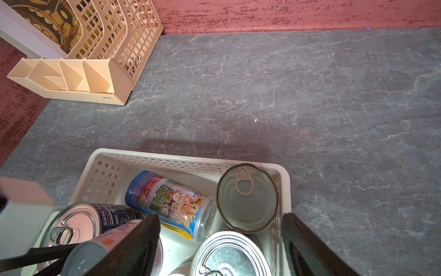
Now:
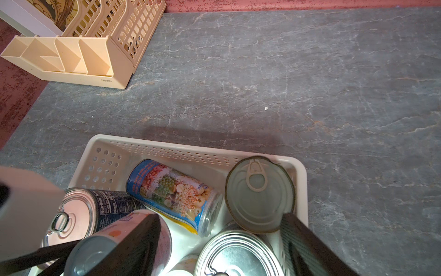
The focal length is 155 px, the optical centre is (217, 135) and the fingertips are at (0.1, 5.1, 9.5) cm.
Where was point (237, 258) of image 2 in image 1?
[228, 257]
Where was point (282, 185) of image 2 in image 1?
[267, 189]
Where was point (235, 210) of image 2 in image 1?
[225, 213]
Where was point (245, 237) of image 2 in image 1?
[235, 237]
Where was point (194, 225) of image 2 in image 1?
[189, 231]
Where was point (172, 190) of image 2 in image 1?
[168, 199]
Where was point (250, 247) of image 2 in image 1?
[240, 246]
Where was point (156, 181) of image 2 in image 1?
[154, 191]
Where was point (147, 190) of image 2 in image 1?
[145, 200]
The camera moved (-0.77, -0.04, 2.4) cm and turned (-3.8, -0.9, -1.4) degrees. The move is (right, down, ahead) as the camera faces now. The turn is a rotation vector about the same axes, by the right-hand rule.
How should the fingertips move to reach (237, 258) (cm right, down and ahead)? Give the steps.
Same point in image 1: (228, 257)
Lens distortion: small, but non-square pixels can throw off triangulation
Estimated depth: about 14.9 cm
Right of the camera: about 1.9 cm
Down from the camera: about 11.1 cm
From the fingertips = (right, down, depth) - fingertips = (1.9, 11.1, 14.9) - (0.1, 5.1, 9.5) = (1.8, 6.0, 5.4) cm
Between the fingers? no
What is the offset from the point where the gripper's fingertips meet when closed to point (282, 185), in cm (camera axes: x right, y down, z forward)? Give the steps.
Same point in image 1: (267, 189)
Lens distortion: small
Without the rotation = (267, 189) rotated by (3.8, 0.9, 1.4) degrees = (267, 179)
Disparity in x = 267 - 282 = -15 px
Pixels from centre = 267 - 217 = 50 px
Depth = (focal length * move right - pixels from centre * move ahead) / disparity = (155 * (-0.77) - 50 * 2.4) / (-15) = (-119.35 - 120) / (-15) = -239.35 / (-15) = 16.0 cm
Right of the camera: about 6.7 cm
Down from the camera: about 4.8 cm
From the fingertips = (right, down, depth) - fingertips = (6.7, 4.8, 16.0) - (0.1, 5.1, 9.5) = (6.6, -0.3, 6.5) cm
Between the fingers? no
